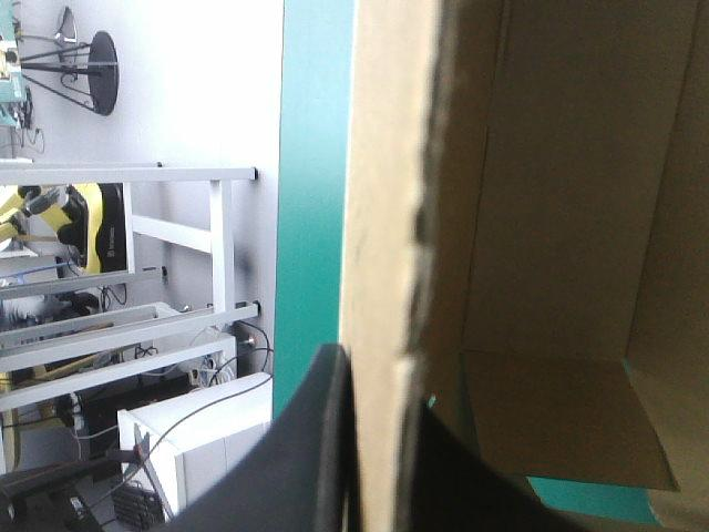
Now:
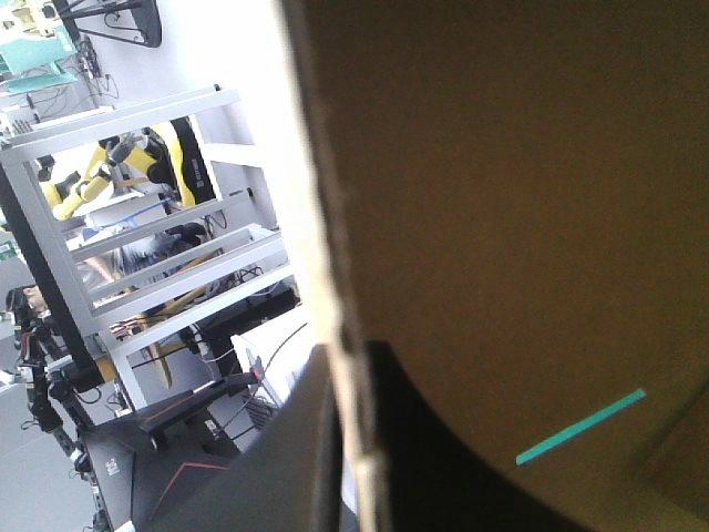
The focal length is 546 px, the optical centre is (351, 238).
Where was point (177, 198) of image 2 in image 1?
[82, 264]
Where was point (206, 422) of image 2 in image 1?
[71, 499]
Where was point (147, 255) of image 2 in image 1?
[29, 316]
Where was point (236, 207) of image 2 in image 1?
[142, 284]
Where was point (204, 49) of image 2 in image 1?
[156, 129]
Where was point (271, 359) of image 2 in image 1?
[162, 438]
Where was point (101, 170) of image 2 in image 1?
[13, 217]
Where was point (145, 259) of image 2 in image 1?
[24, 321]
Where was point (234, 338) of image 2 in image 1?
[121, 413]
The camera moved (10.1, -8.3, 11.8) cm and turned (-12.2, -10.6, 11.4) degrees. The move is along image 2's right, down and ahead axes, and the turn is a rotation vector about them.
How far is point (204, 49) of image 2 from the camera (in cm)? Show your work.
Match in image 1: (156, 129)
Lens distortion: small
Without the rotation = (156, 129) rotated by (12.2, 10.6, -11.4) degrees = (227, 43)
Parallax in x = 227 - 204 = 23 px
Pixels from centre = 227 - 351 = -124 px
Depth = (focal length · move right - pixels from centre · move ahead) / parallax = (546 · 10.1 - (-124) · 11.8) / 23 = (5514.6 - (-1463.2)) / 23 = 6977.8 / 23 = 303.4 cm
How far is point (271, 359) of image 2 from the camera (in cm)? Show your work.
Match in image 1: (162, 438)
Lens distortion: small
Without the rotation = (162, 438) rotated by (12.2, 10.6, -11.4) degrees = (304, 330)
Parallax in x = 304 - 271 = 33 px
Pixels from centre = 304 - 351 = -47 px
Depth = (focal length · move right - pixels from centre · move ahead) / parallax = (546 · 10.1 - (-47) · 11.8) / 33 = (5514.6 - (-554.6)) / 33 = 6069.2 / 33 = 183.9 cm
